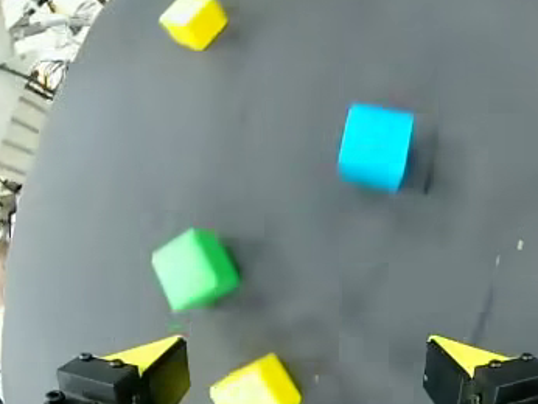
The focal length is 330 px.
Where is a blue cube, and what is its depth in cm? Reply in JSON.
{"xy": [375, 145], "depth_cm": 14.2}
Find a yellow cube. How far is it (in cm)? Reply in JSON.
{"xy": [257, 400], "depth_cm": 13.4}
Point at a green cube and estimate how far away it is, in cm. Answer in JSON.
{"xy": [195, 269], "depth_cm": 14.6}
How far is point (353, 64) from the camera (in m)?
0.18
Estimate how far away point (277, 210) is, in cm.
17.6
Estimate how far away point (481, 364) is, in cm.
7.4
